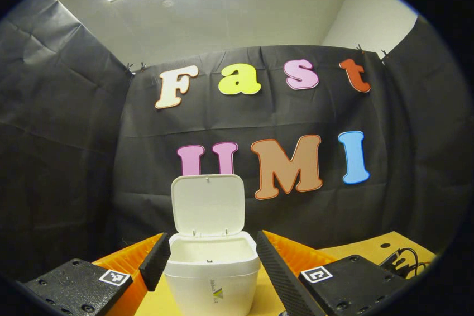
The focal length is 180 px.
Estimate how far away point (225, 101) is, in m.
0.887
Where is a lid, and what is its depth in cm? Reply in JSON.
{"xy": [208, 194], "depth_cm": 44.1}
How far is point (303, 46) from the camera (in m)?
0.782
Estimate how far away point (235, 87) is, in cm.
88.1
